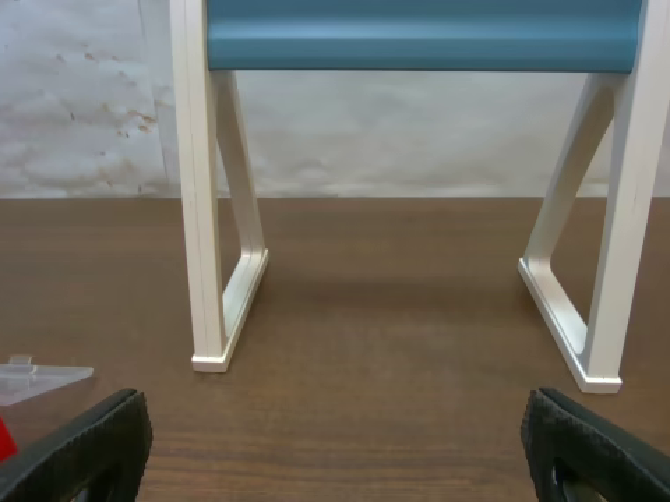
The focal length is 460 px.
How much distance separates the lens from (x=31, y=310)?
1.363 ft

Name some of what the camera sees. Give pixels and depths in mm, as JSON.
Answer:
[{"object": "blue-and-white stand", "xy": [423, 36], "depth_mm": 268}]

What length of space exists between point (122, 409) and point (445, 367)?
297 mm

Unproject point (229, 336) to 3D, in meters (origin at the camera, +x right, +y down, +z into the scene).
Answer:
(-0.084, 0.068, 0.363)

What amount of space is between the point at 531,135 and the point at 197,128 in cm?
46.5

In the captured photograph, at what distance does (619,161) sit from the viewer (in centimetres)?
27.3

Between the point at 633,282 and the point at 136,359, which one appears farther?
the point at 136,359

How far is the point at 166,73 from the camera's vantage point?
56.7 cm

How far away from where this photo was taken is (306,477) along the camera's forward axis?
0.271m

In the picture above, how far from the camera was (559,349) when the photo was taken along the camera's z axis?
36.4 centimetres

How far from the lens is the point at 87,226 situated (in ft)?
1.855

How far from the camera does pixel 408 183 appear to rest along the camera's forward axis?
0.631 meters

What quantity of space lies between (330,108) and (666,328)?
43.1cm

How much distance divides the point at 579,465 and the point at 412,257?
1.387 ft

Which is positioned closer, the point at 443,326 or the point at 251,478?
the point at 251,478

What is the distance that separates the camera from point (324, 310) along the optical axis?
0.414 m

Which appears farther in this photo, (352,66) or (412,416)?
(412,416)

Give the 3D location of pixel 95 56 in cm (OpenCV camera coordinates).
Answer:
(-29.4, -23.9, 55.9)
